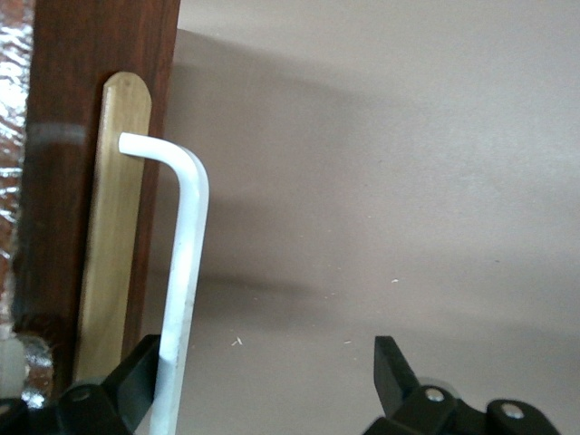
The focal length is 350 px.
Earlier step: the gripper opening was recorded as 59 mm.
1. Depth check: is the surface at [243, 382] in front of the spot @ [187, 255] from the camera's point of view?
no
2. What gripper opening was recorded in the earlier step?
59 mm
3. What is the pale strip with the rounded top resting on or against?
A dark brown wood-like surface
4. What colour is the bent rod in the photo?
The bent rod is white.
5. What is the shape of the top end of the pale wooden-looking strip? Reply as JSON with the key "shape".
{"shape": "rounded"}
